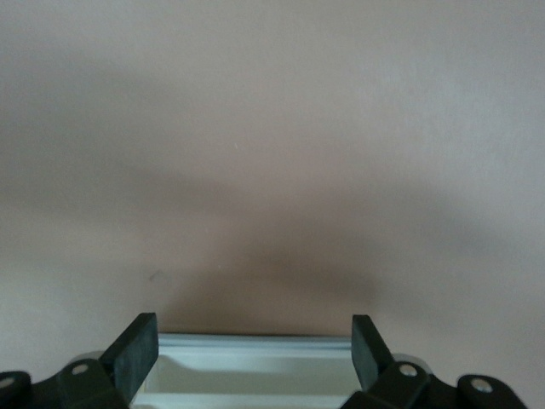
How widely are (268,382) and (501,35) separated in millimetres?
435

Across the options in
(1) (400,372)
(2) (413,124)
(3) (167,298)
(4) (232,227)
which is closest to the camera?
(1) (400,372)

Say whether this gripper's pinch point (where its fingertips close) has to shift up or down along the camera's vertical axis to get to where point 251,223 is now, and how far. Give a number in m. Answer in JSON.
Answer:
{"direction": "up", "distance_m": 0.046}

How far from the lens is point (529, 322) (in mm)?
402

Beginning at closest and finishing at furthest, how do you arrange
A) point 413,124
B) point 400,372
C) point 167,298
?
point 400,372
point 413,124
point 167,298

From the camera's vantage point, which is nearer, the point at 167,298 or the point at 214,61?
the point at 214,61

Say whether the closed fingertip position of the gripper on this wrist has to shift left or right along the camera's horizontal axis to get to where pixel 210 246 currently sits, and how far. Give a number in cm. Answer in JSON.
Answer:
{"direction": "left", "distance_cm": 6.1}

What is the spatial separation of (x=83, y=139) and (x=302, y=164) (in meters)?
0.220

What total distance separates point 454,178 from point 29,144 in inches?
17.05

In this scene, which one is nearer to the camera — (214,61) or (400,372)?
(400,372)

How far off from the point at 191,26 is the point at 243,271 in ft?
0.824

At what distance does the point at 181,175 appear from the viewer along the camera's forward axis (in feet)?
1.109

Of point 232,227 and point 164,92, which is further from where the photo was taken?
point 232,227

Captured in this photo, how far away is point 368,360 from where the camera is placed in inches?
4.94

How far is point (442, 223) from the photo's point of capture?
1.174 ft

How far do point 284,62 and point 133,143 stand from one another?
167mm

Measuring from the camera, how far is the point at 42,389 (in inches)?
4.02

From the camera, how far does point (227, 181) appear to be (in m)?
0.341

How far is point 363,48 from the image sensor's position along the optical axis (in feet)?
0.984

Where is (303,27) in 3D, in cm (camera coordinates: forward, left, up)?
(29.4, -2.5, 16.2)

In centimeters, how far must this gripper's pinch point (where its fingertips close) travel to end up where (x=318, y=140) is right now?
21.5

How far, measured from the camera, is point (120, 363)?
11.6 cm

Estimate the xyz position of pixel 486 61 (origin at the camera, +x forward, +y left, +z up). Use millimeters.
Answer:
(304, -197, 136)

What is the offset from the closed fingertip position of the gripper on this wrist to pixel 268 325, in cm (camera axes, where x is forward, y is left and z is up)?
(23.7, -0.2, -8.0)

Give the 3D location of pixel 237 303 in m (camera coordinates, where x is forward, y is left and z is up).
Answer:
(0.390, 0.045, -0.113)

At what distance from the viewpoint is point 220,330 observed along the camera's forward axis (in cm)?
40.3

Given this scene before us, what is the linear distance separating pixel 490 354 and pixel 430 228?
8.01 inches
